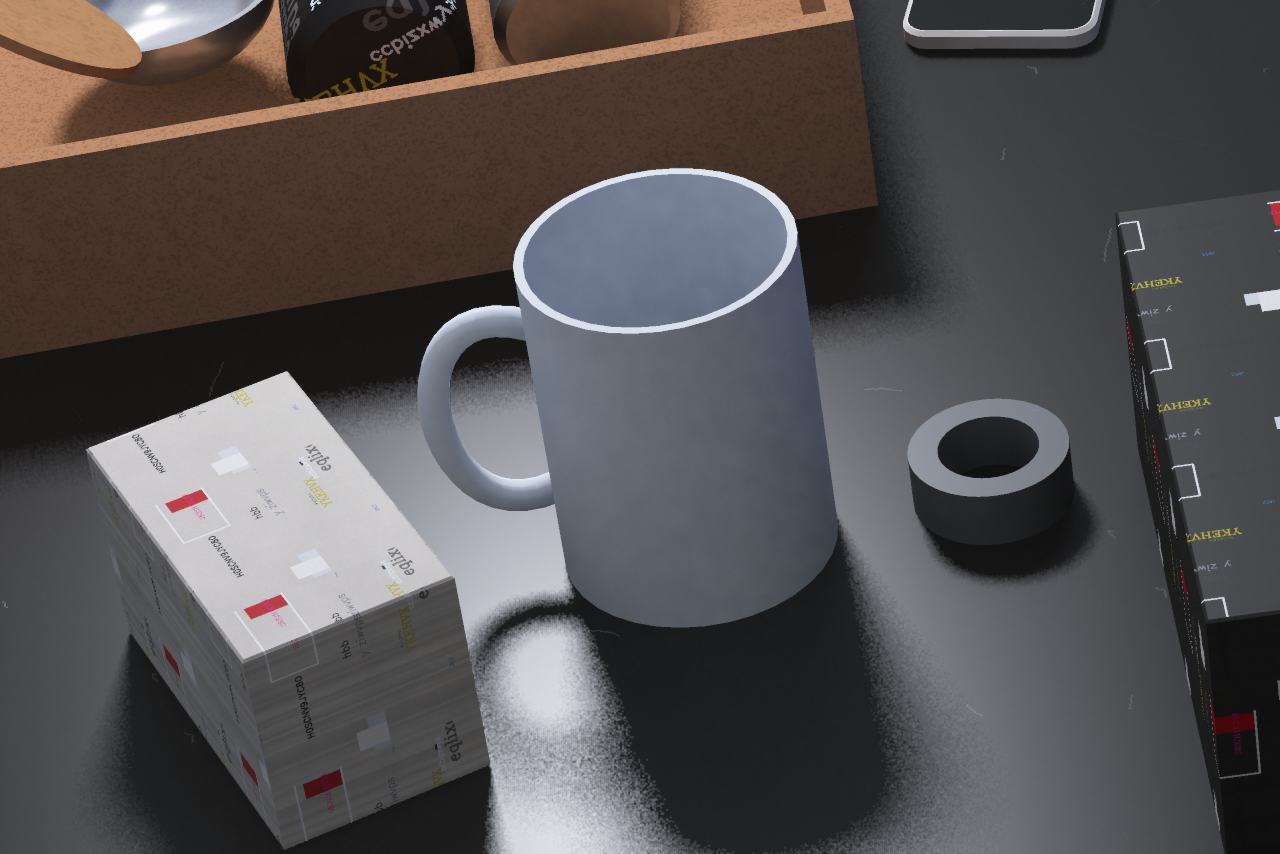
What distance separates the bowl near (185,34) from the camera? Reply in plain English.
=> The range from the camera to the bowl near (185,34) is 1.97m.
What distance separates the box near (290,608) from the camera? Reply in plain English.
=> The range from the camera to the box near (290,608) is 1.60m.
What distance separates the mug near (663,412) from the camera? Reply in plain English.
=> The range from the camera to the mug near (663,412) is 1.64m.
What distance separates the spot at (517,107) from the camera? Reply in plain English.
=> The range from the camera to the spot at (517,107) is 1.82m.
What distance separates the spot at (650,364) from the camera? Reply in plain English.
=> The range from the camera to the spot at (650,364) is 1.63m.
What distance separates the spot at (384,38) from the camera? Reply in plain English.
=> The range from the camera to the spot at (384,38) is 1.89m.
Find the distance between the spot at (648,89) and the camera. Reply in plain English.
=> The depth at the spot at (648,89) is 1.82m.
